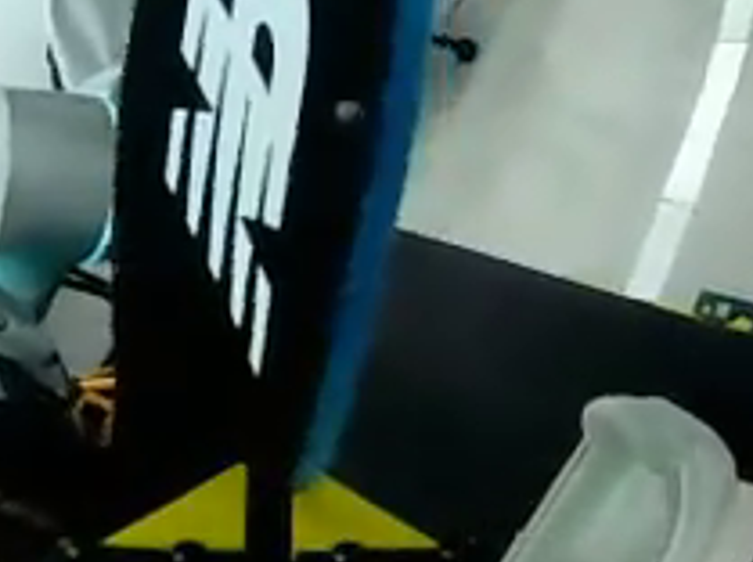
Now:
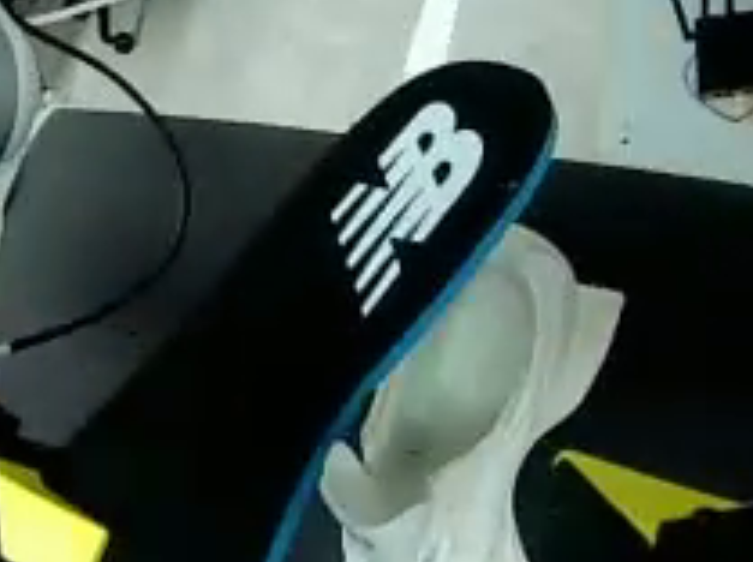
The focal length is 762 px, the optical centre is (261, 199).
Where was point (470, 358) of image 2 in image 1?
[615, 535]
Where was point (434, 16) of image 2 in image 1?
[694, 142]
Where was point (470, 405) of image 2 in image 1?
out of view
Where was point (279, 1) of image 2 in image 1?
[537, 113]
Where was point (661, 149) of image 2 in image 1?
out of view
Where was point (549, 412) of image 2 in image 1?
out of view
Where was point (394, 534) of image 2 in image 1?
out of view
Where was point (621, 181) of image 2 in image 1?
out of view
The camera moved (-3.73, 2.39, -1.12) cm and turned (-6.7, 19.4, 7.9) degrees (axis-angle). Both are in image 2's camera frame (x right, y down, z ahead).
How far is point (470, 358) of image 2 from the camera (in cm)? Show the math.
Match in image 1: (615, 535)
Lens distortion: too large to triangulate
Depth by eye ≈ 37.4 cm
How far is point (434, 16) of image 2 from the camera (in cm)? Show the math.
Match in image 1: (694, 142)
Lens distortion: too large to triangulate
Depth by eye ≈ 155.9 cm
